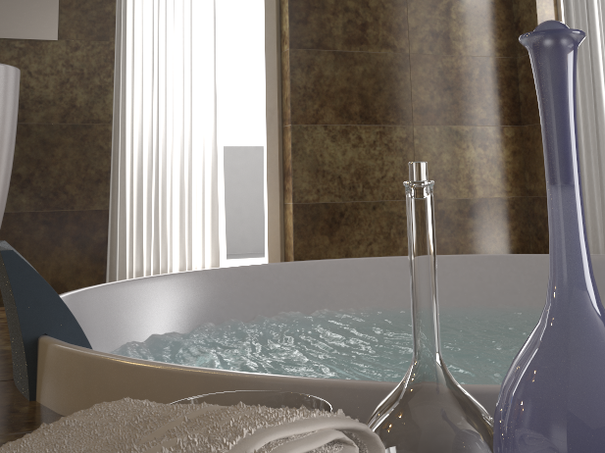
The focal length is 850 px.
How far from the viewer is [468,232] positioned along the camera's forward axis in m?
4.26

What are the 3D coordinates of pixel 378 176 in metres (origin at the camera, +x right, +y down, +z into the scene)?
(0.36, -0.24, 4.09)

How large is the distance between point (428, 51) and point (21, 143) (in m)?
1.98

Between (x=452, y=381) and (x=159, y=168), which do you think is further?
(x=159, y=168)

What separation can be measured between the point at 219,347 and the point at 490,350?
1.86 ft

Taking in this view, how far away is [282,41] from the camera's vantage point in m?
3.99

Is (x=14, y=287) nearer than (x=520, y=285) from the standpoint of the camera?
Yes

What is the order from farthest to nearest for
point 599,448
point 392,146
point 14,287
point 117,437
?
1. point 392,146
2. point 14,287
3. point 117,437
4. point 599,448

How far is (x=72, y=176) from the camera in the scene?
3583 mm

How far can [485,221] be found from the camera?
4300mm

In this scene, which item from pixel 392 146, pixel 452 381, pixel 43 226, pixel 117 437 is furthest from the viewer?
pixel 392 146

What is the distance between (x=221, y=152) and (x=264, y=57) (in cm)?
53

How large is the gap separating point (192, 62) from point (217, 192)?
1.93 ft

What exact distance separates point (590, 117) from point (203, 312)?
2.29 m

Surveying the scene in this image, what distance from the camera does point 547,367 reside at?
661 mm

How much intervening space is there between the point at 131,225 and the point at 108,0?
38.2 inches

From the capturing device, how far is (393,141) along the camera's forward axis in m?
4.11

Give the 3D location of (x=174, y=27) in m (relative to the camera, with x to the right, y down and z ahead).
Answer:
(-0.57, -0.87, 3.68)

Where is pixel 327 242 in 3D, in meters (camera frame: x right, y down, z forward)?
(0.12, 0.07, 4.00)

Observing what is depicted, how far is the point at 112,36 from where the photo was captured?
3.62 metres

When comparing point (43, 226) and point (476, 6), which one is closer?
point (43, 226)

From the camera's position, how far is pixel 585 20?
376 cm

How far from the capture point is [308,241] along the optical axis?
397 centimetres
